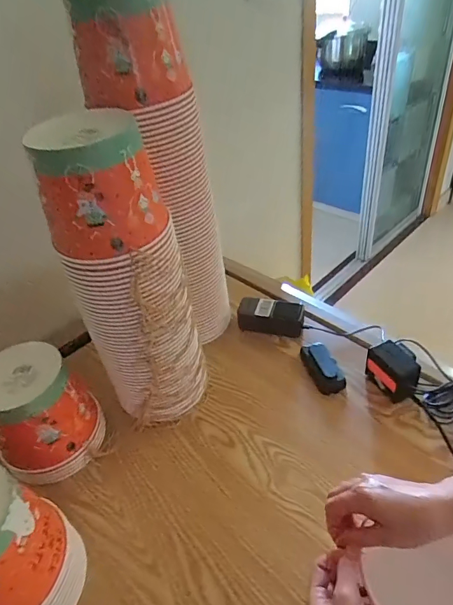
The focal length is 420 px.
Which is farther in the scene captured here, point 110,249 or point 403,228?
point 403,228

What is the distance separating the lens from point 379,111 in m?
1.92

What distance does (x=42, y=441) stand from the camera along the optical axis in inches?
24.19

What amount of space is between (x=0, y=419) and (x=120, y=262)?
0.28 metres

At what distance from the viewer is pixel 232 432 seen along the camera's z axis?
699mm

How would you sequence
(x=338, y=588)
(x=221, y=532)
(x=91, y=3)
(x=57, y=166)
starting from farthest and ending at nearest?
(x=221, y=532) > (x=91, y=3) > (x=57, y=166) > (x=338, y=588)

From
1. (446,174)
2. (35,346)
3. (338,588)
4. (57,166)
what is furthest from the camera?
(446,174)

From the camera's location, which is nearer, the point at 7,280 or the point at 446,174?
the point at 7,280

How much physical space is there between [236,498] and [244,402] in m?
0.17

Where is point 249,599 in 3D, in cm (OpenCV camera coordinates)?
(2.8, 36.5, 52.0)

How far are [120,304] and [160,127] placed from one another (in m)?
0.25

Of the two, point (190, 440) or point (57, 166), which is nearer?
point (57, 166)

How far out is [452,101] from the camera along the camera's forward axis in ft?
6.78

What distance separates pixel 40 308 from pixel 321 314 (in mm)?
589

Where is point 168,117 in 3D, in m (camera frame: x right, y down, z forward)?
(-0.078, -0.251, 0.575)

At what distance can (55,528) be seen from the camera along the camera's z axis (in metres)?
0.51

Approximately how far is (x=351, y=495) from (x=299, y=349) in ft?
1.34

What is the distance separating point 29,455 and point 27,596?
0.705 ft

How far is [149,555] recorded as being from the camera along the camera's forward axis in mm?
566

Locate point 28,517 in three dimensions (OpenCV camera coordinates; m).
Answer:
(-0.213, 0.231, 0.455)

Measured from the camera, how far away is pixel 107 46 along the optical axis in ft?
1.72

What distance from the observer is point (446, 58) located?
2.02 m

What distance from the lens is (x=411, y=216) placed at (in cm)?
239.4
